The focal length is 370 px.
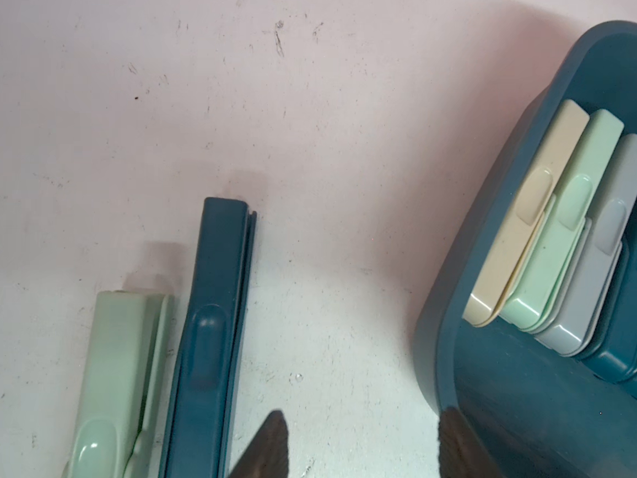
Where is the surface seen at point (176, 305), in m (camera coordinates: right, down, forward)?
(-0.073, 0.032, 0.205)

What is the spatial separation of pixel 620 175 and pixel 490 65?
0.11 metres

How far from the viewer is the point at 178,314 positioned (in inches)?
8.05

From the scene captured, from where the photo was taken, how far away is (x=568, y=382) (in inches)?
8.89

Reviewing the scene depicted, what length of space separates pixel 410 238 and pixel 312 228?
0.06 metres

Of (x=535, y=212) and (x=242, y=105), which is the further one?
(x=242, y=105)

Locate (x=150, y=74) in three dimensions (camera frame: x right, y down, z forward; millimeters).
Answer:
(-96, -90, 222)

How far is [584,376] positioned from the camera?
0.747 ft

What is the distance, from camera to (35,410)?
7.52 inches

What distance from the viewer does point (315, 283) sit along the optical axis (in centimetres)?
21.6

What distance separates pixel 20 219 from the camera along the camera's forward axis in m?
0.20

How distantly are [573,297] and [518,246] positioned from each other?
43 mm

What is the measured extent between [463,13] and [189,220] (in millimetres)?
236

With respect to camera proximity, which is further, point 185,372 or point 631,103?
point 631,103

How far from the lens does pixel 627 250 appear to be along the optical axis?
8.28 inches

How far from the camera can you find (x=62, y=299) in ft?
0.65

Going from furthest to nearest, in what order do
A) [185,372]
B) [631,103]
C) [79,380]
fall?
[631,103], [79,380], [185,372]

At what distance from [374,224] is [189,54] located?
0.481 ft

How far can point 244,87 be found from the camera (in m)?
0.23

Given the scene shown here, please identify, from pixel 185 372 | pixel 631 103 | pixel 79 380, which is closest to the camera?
pixel 185 372

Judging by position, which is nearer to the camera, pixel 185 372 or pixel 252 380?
pixel 185 372

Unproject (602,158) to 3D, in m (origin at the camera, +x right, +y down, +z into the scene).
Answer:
(0.182, -0.048, 0.216)

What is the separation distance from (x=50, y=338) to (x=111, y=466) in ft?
0.23
